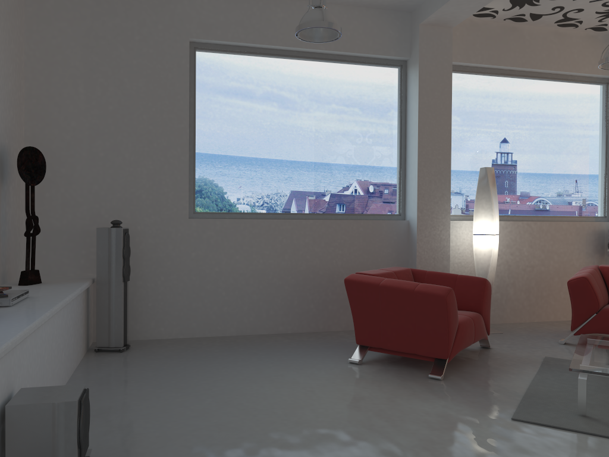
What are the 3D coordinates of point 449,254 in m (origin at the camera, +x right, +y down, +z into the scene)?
(1.60, 0.29, 5.79)

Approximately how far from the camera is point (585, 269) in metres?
5.56

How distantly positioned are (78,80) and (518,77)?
491 centimetres

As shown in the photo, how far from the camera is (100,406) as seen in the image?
11.0ft

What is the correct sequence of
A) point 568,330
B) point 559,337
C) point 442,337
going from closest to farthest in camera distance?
point 442,337 → point 559,337 → point 568,330

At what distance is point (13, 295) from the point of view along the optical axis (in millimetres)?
3365

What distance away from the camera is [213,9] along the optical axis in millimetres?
5321

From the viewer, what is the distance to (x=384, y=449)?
9.05 ft

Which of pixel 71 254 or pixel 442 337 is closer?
pixel 442 337

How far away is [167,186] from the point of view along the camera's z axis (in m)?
5.24

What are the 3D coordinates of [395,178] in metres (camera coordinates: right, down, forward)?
(1.03, -0.57, 5.97)

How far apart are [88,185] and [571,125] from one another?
563 cm

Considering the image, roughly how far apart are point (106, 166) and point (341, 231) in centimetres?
247

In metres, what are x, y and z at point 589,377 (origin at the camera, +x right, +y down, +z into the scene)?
(2.17, 1.14, 4.03)

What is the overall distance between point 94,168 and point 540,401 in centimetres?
427

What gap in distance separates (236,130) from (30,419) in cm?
374

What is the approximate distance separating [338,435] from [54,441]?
4.72 ft

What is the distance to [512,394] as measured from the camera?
144 inches

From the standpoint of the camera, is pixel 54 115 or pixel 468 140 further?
pixel 468 140

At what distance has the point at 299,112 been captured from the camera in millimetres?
5687

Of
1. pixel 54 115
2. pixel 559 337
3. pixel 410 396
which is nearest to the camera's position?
pixel 410 396

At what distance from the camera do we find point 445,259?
578 cm

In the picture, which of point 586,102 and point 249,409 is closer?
point 249,409
